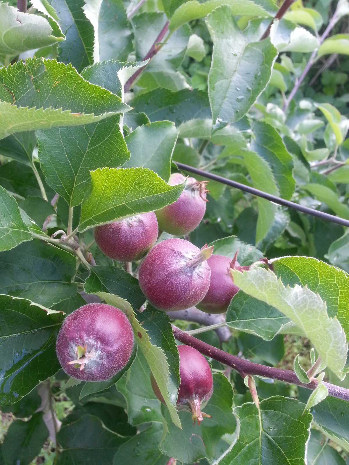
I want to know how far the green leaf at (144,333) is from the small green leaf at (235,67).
15.2 cm
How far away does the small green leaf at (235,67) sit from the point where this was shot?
26.6 cm
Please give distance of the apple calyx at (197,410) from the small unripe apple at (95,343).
5.6 cm
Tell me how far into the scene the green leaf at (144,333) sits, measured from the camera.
19.6 cm
